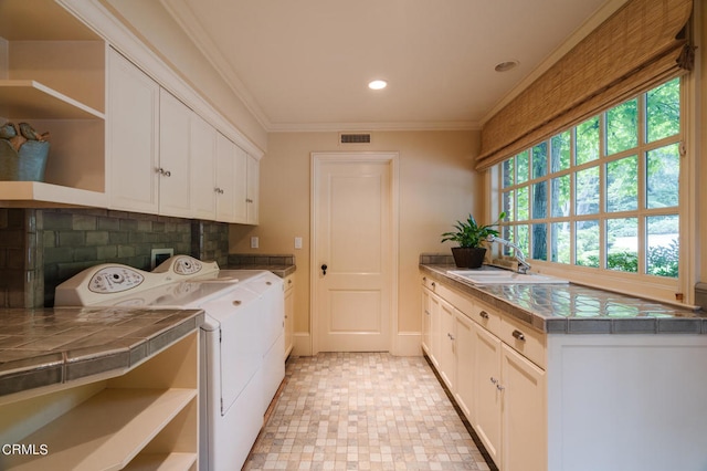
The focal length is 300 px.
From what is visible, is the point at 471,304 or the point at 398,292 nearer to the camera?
the point at 471,304

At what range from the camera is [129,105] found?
51.6 inches

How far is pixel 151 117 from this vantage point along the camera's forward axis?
1463mm

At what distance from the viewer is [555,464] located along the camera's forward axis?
1.08 metres

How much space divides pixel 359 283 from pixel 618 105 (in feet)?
7.93

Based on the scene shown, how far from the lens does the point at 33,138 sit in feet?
3.34

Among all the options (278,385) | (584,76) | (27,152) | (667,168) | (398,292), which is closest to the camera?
(27,152)

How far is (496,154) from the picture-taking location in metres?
2.69

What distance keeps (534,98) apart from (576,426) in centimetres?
203

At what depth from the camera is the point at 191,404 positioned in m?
1.11

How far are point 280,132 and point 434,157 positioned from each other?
1.64m

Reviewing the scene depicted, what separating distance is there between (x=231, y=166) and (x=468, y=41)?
1.91 metres

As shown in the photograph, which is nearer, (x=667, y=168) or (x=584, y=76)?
(x=667, y=168)

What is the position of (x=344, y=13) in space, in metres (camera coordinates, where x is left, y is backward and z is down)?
(0.05, -1.59, -1.17)

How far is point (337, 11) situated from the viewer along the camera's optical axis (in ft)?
5.16

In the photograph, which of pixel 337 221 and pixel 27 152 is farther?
pixel 337 221

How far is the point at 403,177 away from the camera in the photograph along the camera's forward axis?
3143 millimetres

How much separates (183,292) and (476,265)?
223cm

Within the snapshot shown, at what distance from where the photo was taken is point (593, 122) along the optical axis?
1.86 metres

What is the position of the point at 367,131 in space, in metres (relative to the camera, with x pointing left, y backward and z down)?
(-0.14, -3.13, -1.09)

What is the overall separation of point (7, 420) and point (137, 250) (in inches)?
42.2

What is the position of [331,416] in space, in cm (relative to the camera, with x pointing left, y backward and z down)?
(15, -206, 124)

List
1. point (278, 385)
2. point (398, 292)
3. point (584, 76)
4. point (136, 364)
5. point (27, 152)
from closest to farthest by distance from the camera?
point (136, 364) → point (27, 152) → point (584, 76) → point (278, 385) → point (398, 292)
